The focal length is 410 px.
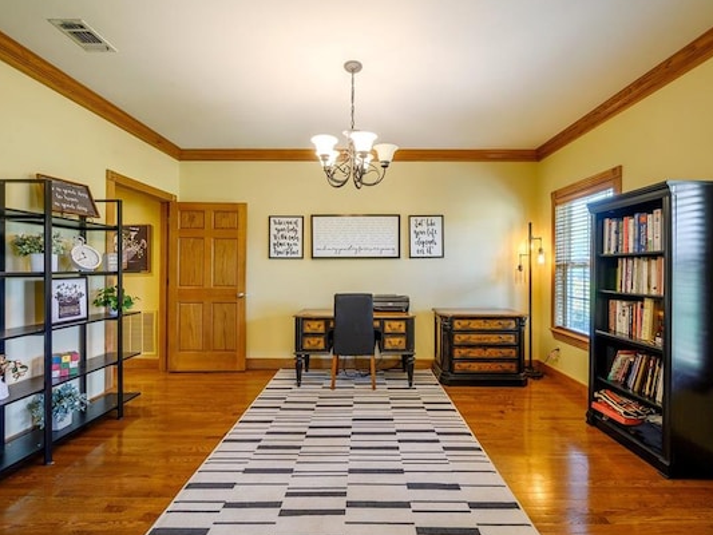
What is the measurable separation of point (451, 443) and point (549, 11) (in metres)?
2.67

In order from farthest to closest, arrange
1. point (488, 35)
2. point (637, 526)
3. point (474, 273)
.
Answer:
point (474, 273) > point (488, 35) > point (637, 526)

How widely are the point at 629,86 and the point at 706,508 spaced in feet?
9.12

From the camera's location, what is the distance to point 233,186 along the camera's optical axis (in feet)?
16.1

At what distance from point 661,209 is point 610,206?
43 cm

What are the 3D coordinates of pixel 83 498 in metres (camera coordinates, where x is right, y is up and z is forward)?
(-1.43, -1.21, 2.18)

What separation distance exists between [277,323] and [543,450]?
3130mm

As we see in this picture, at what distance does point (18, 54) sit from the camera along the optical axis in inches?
103

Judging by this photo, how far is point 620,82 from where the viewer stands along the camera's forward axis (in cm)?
302

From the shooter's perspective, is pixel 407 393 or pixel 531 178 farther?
pixel 531 178

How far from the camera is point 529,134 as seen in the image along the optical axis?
4.22 m

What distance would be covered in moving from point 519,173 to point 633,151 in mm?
1698

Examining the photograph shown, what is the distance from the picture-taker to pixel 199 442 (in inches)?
113

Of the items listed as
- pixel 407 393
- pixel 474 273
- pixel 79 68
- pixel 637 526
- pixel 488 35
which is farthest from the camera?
pixel 474 273

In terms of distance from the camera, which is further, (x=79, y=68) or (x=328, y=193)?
(x=328, y=193)

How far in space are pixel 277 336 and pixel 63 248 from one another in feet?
7.88

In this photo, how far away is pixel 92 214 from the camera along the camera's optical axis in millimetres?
3090

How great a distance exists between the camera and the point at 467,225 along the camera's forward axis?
190 inches

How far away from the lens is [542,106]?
11.4 ft

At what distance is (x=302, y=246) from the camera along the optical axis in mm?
4865

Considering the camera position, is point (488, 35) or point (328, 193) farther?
point (328, 193)

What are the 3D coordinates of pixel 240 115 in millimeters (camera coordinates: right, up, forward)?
(-1054, 1378, 3751)

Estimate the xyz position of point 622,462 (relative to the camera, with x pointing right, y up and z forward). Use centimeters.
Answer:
(166, -121, 255)
